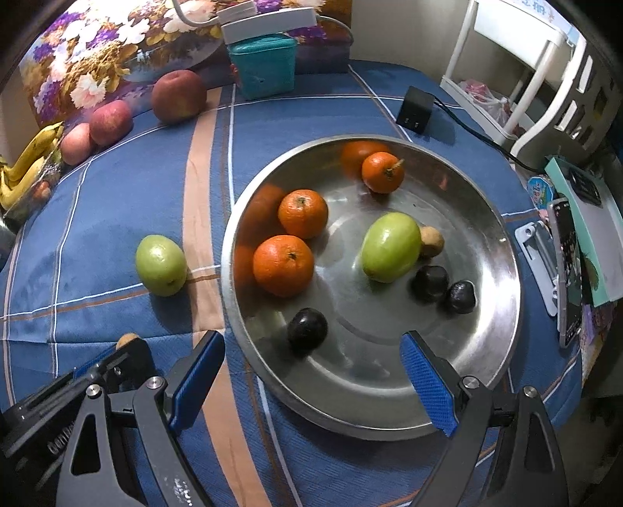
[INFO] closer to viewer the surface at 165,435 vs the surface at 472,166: surface at 165,435
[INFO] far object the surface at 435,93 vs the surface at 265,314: surface at 435,93
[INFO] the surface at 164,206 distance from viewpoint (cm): 18.5
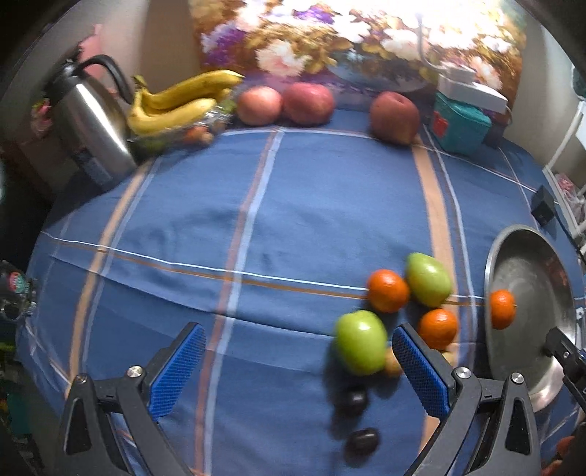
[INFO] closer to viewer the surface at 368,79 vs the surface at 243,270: surface at 243,270
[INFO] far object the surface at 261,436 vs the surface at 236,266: surface at 236,266
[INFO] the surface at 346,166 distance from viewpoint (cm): 25.4
